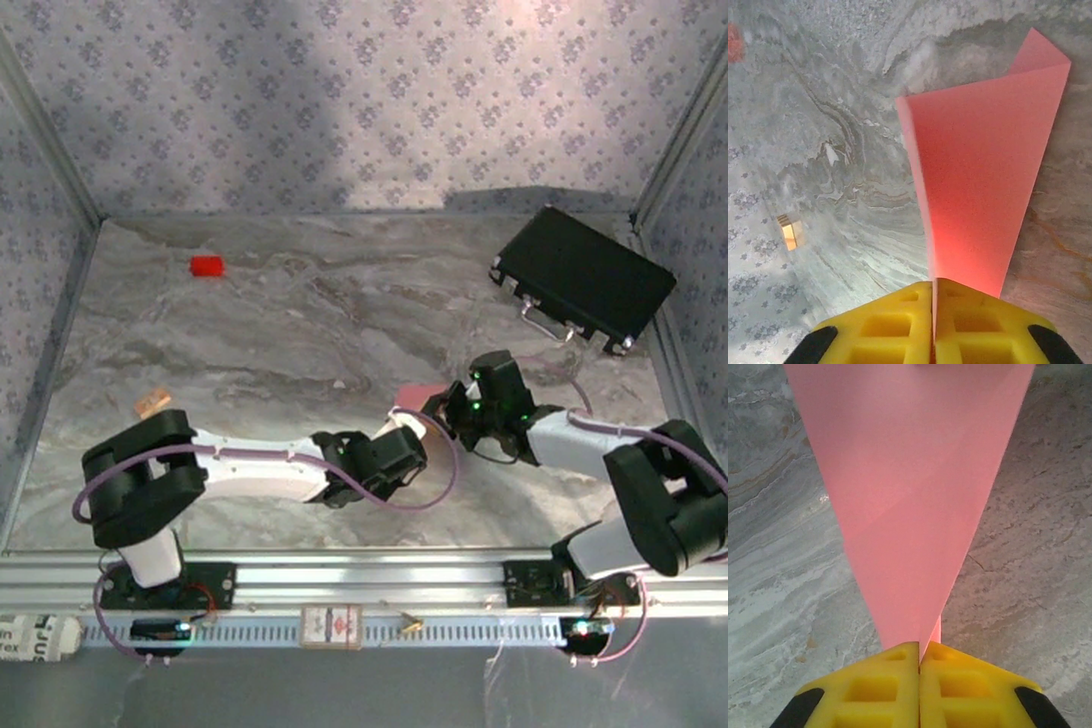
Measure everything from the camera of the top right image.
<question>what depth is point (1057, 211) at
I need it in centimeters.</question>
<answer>8.9cm</answer>
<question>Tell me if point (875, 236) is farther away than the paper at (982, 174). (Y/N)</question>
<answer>Y</answer>
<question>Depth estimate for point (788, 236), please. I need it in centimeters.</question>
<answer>50.2cm</answer>
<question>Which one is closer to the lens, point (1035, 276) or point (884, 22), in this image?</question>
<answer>Point (1035, 276)</answer>
